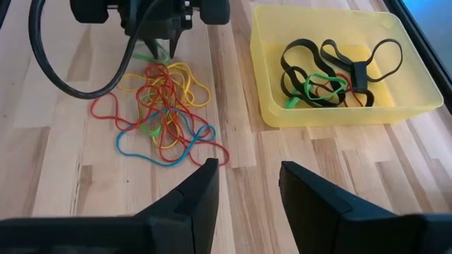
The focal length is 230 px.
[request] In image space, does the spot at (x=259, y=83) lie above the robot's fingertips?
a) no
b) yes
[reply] b
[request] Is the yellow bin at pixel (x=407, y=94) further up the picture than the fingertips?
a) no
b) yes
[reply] b
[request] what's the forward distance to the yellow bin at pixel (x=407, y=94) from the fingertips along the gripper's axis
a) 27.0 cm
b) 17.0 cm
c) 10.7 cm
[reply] a
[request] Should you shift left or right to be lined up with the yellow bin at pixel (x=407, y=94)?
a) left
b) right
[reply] b
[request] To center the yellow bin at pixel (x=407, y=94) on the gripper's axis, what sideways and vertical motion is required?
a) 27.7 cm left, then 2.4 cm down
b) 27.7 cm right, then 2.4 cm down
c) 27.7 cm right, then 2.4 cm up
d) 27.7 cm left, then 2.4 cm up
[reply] b
